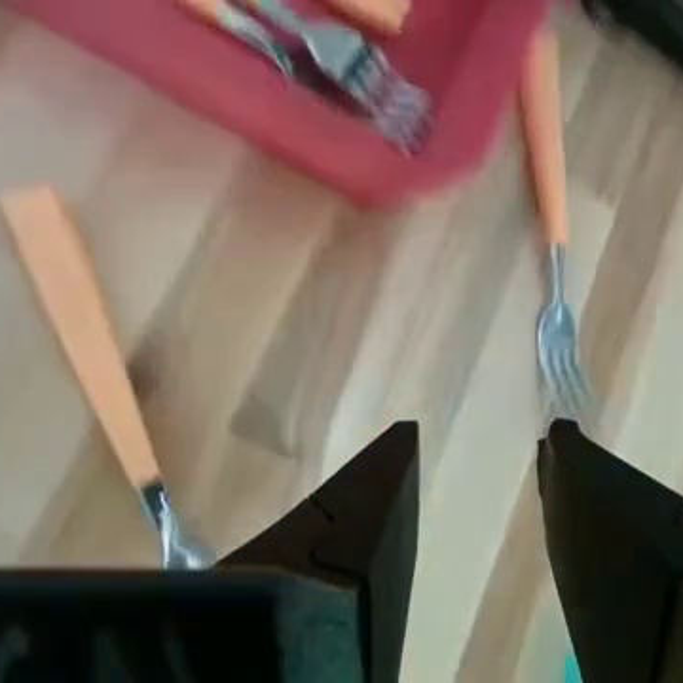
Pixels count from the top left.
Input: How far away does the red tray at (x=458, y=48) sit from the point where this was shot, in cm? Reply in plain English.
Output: The red tray at (x=458, y=48) appears at a camera distance of 29.8 centimetres.
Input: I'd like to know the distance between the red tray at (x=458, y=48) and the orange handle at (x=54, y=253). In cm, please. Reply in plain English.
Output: A straight line from the red tray at (x=458, y=48) to the orange handle at (x=54, y=253) would be 20.3 centimetres long.
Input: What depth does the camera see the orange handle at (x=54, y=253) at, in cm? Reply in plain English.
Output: Along the camera's viewing axis, the orange handle at (x=54, y=253) is 21.6 centimetres out.
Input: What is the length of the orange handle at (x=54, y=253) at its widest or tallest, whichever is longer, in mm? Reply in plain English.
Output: The maximum extent of the orange handle at (x=54, y=253) is roughly 112 millimetres.
